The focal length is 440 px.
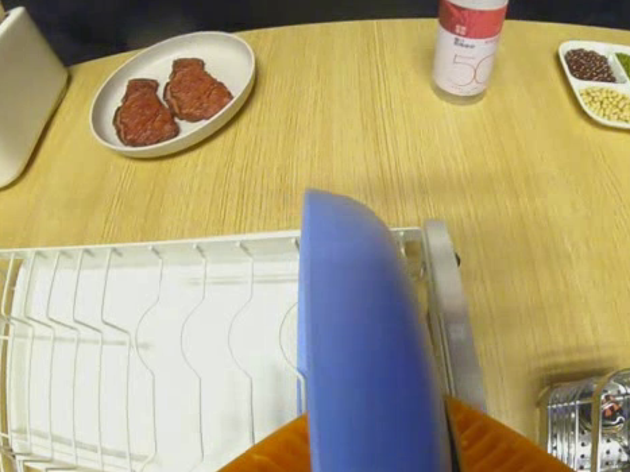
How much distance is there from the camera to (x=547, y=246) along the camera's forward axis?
1.028 ft

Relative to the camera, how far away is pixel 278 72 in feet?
1.474

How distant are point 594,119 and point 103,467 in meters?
0.561

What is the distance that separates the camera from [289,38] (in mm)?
480

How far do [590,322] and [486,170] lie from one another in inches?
6.71

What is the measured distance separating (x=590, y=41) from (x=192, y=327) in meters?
0.542

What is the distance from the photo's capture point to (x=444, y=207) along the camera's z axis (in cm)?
34.3

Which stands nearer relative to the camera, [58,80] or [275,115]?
[275,115]

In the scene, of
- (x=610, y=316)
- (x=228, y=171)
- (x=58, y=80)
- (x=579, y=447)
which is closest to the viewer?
(x=579, y=447)

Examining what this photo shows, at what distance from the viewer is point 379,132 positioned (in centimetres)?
38.8

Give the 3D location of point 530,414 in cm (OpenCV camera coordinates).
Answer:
(14.4, 14.6, 25.7)

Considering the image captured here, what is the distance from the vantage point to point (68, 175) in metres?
0.425

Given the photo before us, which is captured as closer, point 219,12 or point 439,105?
point 439,105

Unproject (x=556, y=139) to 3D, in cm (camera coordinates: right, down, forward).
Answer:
(22.1, -10.3, 35.7)

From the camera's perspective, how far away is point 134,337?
321 millimetres

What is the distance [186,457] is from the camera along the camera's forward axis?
0.913ft

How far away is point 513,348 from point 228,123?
1.135 feet
